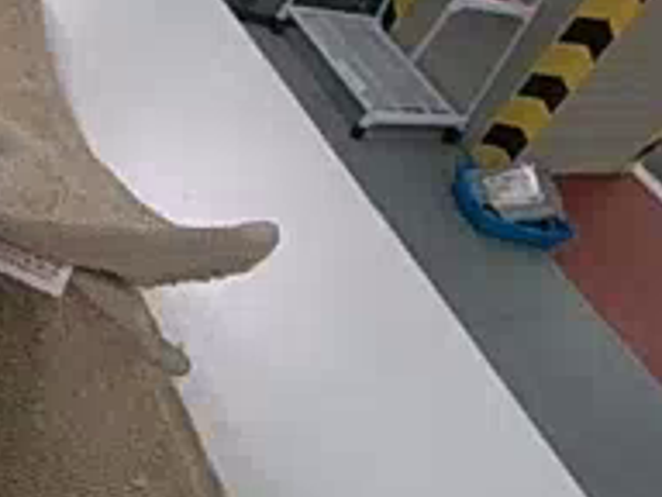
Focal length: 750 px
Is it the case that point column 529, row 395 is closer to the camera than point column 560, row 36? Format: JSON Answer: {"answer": true}
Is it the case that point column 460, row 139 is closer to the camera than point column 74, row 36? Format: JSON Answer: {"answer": false}
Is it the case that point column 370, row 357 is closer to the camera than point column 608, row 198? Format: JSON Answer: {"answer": true}
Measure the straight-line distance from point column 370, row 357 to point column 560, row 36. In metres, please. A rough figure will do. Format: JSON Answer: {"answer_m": 2.0}
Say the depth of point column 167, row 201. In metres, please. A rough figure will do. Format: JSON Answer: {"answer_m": 0.4}
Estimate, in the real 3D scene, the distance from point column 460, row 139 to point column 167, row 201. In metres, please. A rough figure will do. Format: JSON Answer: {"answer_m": 2.1}
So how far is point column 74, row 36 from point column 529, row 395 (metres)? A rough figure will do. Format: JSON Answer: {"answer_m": 1.5}
